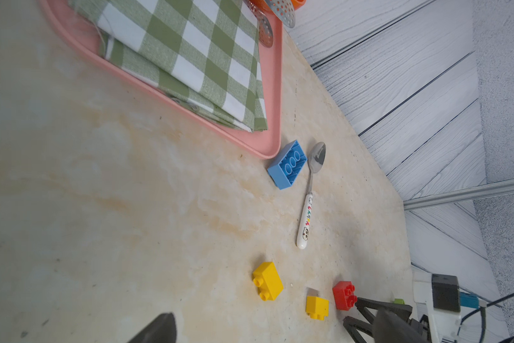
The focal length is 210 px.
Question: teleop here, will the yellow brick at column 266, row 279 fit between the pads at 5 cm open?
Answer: yes

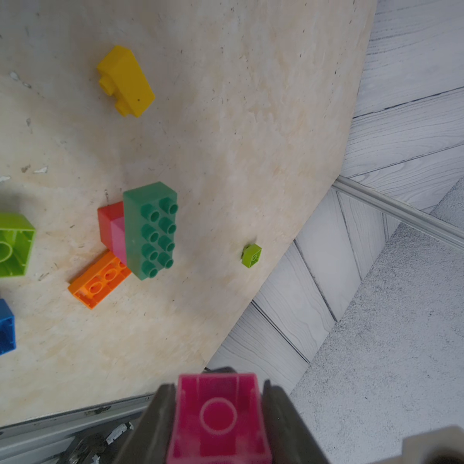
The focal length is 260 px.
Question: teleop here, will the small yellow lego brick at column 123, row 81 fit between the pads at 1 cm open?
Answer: no

